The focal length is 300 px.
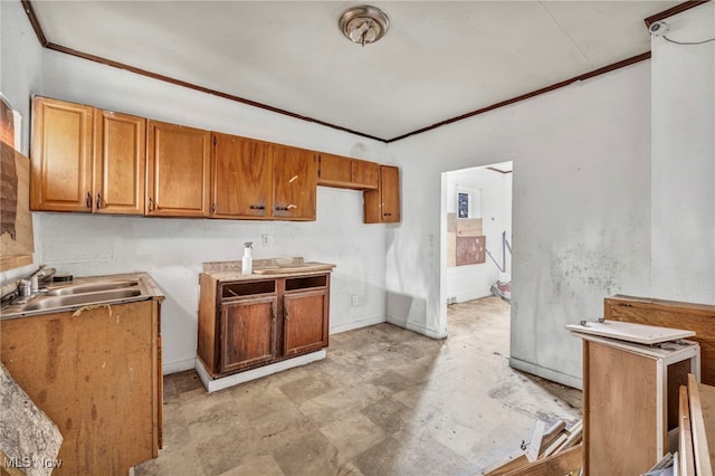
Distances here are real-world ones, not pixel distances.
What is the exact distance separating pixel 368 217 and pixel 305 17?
2519 mm

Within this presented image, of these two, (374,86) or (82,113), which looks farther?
(374,86)

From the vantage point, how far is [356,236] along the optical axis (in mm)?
4129

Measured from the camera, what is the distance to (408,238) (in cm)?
413

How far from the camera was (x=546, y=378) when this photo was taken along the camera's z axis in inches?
108

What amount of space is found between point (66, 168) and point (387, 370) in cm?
295

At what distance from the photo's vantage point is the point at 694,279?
5.57 ft

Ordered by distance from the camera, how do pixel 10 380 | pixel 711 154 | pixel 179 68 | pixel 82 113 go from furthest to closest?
pixel 179 68, pixel 82 113, pixel 711 154, pixel 10 380

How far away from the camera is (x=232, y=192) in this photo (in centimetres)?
271

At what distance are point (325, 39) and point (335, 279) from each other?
2.67 metres

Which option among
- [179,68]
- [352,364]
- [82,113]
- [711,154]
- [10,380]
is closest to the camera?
[10,380]

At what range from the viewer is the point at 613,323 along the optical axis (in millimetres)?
1312

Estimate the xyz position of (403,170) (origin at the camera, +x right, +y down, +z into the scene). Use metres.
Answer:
(0.64, -0.94, 4.17)

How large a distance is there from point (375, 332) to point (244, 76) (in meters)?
3.21

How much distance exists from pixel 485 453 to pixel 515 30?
2709 mm

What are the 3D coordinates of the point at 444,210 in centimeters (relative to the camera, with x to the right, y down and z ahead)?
(108, -34, 375)

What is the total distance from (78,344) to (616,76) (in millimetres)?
3909

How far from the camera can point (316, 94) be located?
295 cm

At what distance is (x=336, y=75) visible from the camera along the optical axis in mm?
2592

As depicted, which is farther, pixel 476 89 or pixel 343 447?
pixel 476 89

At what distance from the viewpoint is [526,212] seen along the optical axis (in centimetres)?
292

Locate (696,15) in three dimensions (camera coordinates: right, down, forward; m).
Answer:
(1.98, -1.30, 1.76)

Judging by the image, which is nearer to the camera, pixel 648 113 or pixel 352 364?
pixel 648 113
